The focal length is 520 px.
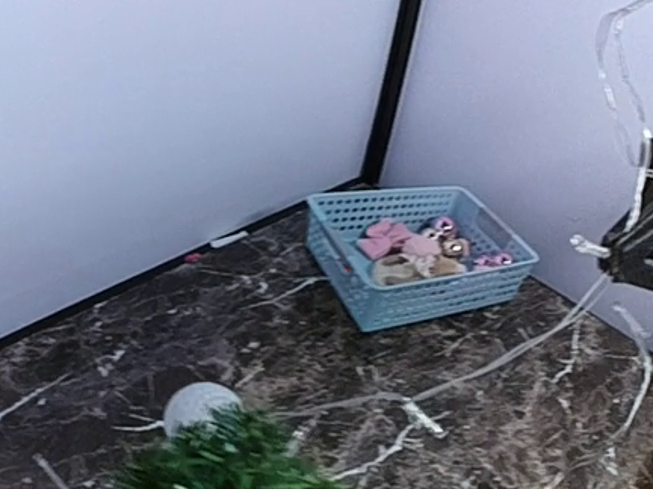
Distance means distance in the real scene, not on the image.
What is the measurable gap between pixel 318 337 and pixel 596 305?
0.54 metres

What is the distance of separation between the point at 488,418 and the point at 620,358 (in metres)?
0.29

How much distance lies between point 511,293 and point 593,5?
46.5cm

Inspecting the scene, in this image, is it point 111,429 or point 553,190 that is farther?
point 553,190

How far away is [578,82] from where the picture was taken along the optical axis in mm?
736

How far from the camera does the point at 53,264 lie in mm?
559

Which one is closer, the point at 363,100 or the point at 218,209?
the point at 218,209

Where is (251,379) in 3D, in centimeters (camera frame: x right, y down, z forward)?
(-8.1, 14.9, 55.3)

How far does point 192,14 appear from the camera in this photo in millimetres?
550

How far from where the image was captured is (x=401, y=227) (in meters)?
0.82

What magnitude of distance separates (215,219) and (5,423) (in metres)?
0.42

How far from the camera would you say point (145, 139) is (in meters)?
0.59

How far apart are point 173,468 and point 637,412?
0.66 metres

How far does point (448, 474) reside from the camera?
493 millimetres

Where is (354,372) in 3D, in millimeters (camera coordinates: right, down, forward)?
(34, 148, 593)

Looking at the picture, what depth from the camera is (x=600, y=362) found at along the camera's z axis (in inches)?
26.64

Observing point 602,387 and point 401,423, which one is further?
point 602,387

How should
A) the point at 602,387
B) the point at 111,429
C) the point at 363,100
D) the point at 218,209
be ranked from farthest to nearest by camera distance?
the point at 363,100, the point at 218,209, the point at 602,387, the point at 111,429

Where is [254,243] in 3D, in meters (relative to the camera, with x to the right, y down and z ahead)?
(-0.106, -0.001, 0.761)

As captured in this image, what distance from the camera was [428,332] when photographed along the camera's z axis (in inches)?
26.37

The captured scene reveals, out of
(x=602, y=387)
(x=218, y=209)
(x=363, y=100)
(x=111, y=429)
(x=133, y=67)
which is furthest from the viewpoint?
(x=363, y=100)

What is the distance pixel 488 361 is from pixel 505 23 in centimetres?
54.1

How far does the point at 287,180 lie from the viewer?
85.7 centimetres
